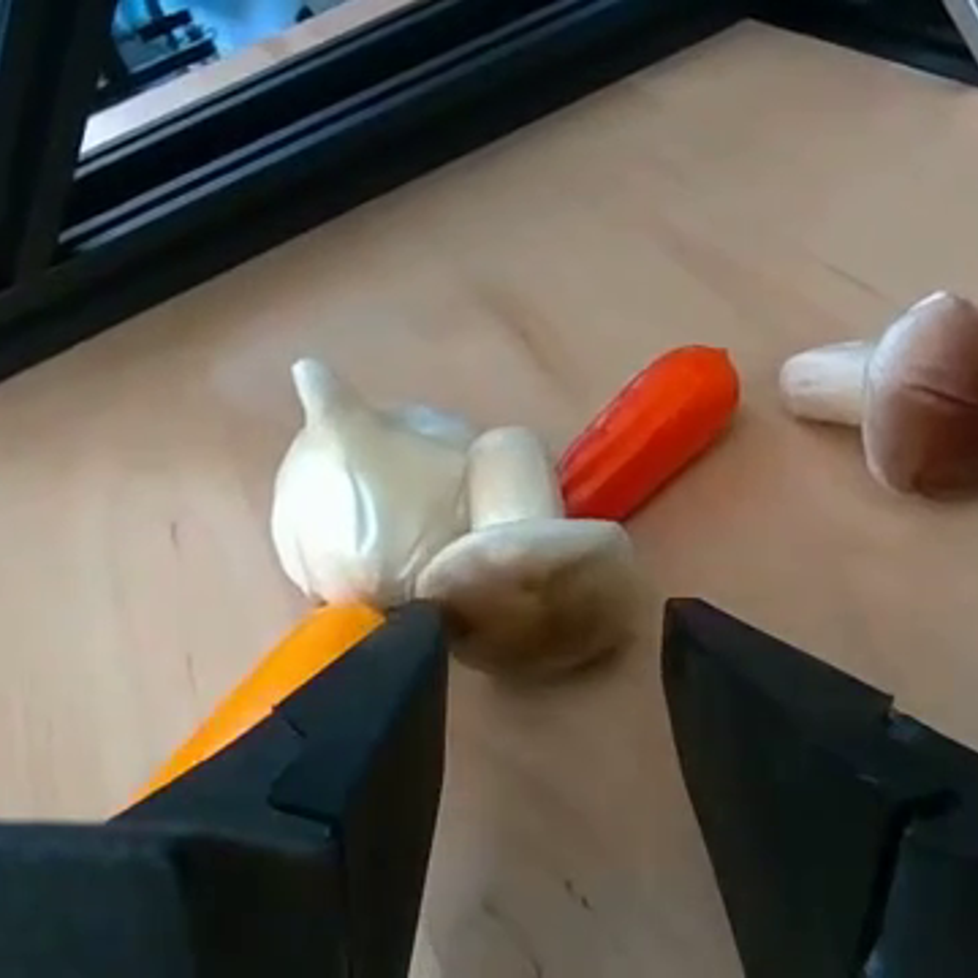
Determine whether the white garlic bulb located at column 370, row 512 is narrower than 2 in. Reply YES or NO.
YES
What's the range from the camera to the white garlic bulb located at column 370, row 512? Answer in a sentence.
It's 4.9 in away.
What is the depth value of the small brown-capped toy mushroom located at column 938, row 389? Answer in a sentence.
I'd estimate 4.4 in.
